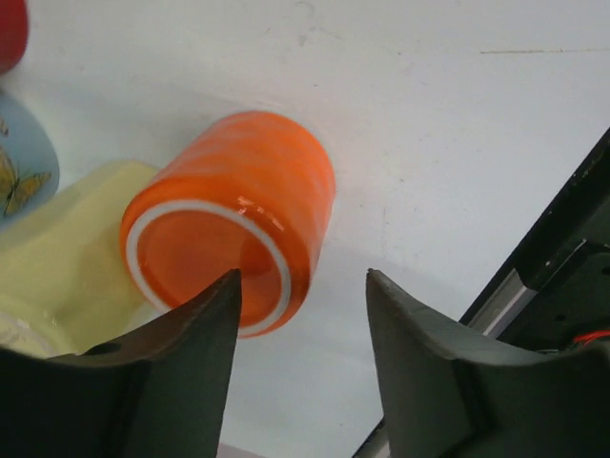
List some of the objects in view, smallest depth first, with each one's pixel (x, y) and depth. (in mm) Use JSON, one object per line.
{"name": "orange mug", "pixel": [254, 193], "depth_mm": 135}
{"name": "blue butterfly cup", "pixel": [29, 161], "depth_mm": 214}

